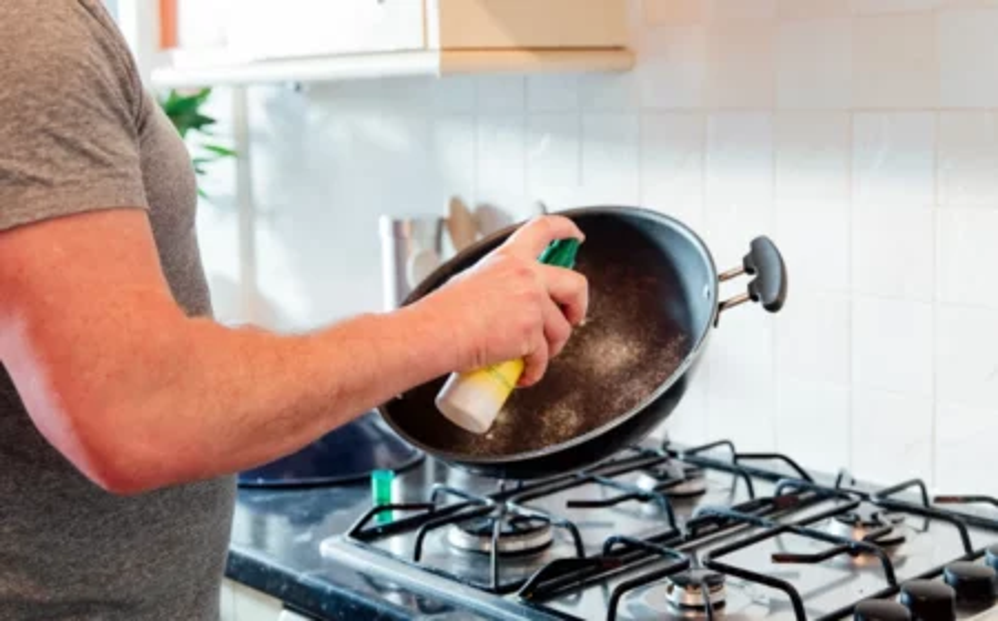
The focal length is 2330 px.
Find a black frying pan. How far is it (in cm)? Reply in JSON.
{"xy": [597, 353], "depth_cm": 186.3}
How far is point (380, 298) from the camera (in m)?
2.395
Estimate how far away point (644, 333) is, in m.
1.847
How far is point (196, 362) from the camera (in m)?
1.390
